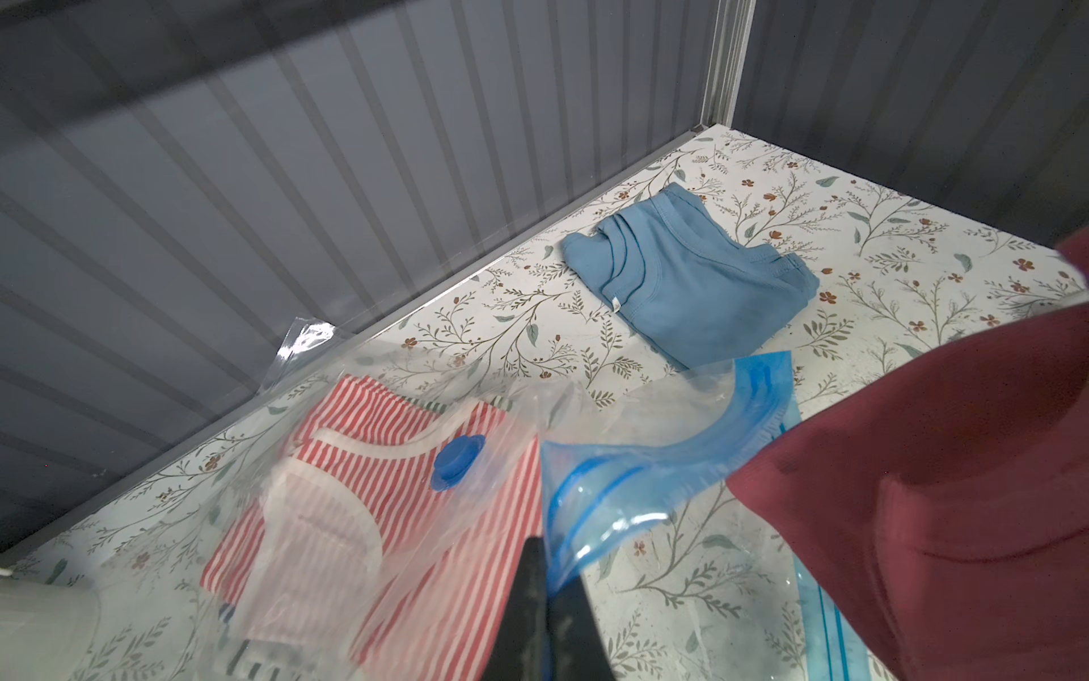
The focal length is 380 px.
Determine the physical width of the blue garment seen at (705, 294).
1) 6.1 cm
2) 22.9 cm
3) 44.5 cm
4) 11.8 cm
2)
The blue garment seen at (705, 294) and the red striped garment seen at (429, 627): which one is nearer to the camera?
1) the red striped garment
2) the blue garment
1)
